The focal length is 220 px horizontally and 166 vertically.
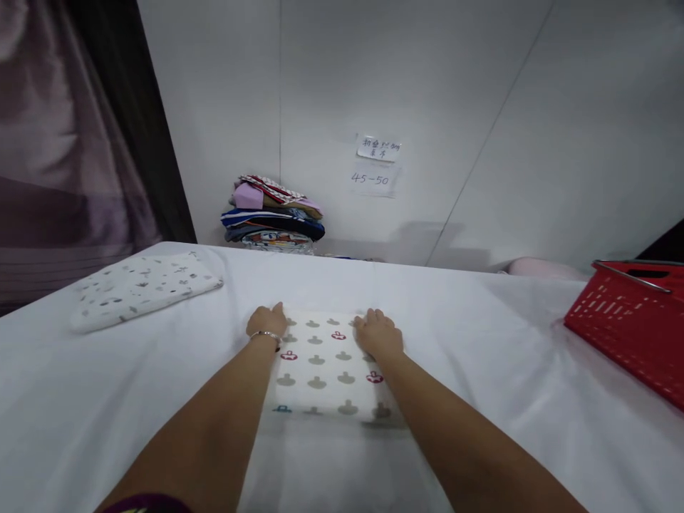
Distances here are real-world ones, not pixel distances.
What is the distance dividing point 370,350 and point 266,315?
226 millimetres

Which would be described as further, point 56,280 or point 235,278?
point 56,280

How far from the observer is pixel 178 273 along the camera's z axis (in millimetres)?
593

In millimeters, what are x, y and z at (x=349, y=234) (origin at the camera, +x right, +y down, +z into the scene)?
(41, -189, 1432)

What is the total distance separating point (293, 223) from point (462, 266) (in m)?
1.306

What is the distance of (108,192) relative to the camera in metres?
1.034

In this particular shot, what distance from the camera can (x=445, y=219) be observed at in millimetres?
1438

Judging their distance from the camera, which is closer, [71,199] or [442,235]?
[71,199]

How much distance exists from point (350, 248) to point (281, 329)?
1114 mm

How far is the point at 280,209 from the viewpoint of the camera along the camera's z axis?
0.958 m

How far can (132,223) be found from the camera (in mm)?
1220

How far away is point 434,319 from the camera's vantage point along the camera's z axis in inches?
24.54

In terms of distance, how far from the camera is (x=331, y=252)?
4.864ft

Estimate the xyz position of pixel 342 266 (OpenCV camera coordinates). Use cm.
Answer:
(0.1, 4.7, 79.0)

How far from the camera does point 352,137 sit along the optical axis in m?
1.065

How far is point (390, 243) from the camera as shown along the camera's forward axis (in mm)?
1521

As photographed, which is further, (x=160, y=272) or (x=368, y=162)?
(x=368, y=162)

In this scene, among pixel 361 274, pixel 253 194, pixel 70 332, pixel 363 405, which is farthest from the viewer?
pixel 253 194

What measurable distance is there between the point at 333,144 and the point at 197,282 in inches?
39.92

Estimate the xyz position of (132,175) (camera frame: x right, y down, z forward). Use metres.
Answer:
(-1.224, -0.629, 1.195)

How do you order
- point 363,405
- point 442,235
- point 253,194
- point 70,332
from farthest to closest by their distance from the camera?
point 442,235 > point 253,194 > point 70,332 > point 363,405

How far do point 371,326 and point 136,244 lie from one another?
158.4cm

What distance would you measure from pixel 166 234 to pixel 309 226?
1.310 m
